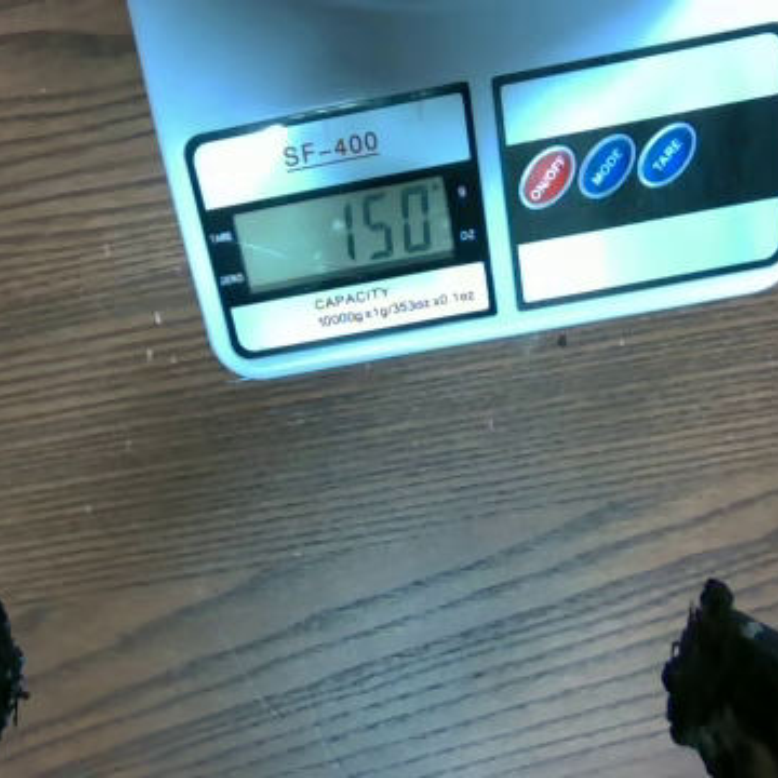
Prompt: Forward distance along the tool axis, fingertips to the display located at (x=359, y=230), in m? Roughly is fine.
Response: 0.10 metres more.

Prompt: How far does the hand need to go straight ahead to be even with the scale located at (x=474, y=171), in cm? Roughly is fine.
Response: Roughly 10 centimetres ahead of the tips.

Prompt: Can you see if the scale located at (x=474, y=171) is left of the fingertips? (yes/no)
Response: No.

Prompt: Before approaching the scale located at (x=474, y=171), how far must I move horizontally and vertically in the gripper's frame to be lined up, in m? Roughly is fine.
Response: Move the gripper 0.03 metres to the right and 0.05 metres up.

